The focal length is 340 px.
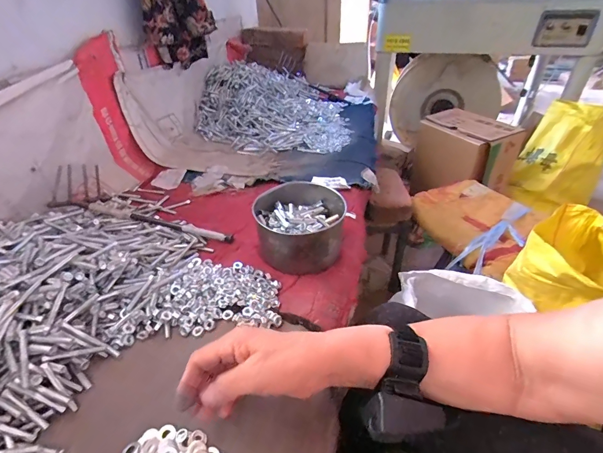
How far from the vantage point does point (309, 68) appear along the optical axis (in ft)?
4.25

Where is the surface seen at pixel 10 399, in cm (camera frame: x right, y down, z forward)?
(-28.1, 16.7, 32.5)

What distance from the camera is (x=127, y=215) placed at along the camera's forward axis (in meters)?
0.59

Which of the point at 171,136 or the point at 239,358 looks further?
the point at 171,136

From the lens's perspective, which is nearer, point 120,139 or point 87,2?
point 87,2

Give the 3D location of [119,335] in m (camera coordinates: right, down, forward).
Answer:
(-0.217, 0.130, 0.402)

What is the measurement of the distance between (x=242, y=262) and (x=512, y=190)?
4.080 ft

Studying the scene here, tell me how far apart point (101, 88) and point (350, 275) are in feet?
2.02

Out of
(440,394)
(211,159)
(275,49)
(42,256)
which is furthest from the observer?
(275,49)

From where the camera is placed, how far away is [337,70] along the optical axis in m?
1.28

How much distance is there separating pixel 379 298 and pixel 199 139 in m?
0.74

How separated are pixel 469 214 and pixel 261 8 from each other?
3.856 ft

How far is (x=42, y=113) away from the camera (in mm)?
555

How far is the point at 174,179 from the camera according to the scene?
29.90 inches

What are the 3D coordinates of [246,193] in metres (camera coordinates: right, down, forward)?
(-0.116, -0.069, 0.706)

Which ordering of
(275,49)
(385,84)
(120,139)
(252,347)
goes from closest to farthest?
(252,347) < (120,139) < (275,49) < (385,84)

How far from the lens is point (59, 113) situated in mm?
587

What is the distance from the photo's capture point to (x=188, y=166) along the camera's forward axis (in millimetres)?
804

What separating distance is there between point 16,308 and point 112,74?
54.0 centimetres

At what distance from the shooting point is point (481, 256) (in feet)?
2.60

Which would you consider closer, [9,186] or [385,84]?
[9,186]

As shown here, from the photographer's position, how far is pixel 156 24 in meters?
0.74

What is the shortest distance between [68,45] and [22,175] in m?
0.26
